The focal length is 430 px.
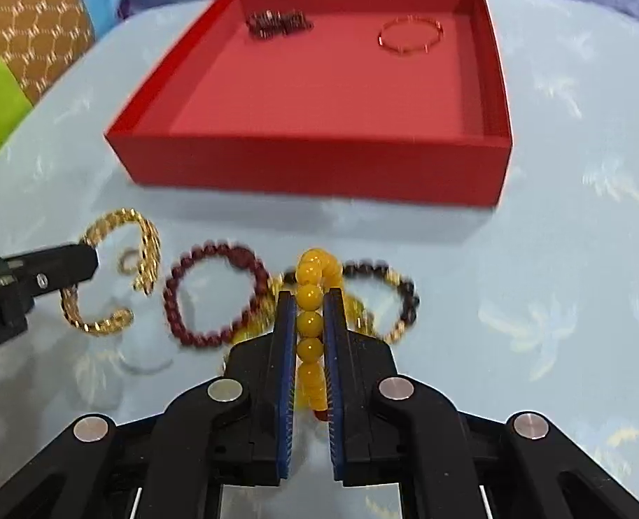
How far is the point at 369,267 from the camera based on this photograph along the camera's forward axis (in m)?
0.222

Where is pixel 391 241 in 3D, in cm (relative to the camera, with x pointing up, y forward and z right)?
(0.9, 23.2, 3.9)

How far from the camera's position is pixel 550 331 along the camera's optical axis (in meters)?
0.190

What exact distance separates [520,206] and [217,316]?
179 millimetres

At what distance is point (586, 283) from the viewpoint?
0.647ft

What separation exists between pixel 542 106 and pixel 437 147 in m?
0.135

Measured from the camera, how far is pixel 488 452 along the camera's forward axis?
0.071 metres

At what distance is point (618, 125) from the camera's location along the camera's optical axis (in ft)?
0.811

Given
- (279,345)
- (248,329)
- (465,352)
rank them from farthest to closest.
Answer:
(248,329) → (465,352) → (279,345)

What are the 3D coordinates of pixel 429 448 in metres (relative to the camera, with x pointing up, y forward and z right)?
(-0.032, 0.067, 0.018)

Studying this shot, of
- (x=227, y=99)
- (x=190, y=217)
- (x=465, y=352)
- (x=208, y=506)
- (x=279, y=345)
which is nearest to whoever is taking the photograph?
(x=208, y=506)

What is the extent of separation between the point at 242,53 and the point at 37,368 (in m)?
0.310

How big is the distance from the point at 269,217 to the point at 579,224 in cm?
18.3

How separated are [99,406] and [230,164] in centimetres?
15.6

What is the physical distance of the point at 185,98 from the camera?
325mm

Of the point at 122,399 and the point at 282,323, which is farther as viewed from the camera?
the point at 122,399

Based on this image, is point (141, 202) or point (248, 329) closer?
point (248, 329)

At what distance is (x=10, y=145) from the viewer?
0.354 metres

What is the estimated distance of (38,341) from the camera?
22.9cm

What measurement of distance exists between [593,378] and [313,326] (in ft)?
0.481

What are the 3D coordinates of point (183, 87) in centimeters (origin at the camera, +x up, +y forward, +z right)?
(13.7, 31.9, -11.1)

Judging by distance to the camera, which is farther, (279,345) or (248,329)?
(248,329)

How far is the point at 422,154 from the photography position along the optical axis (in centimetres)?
20.4
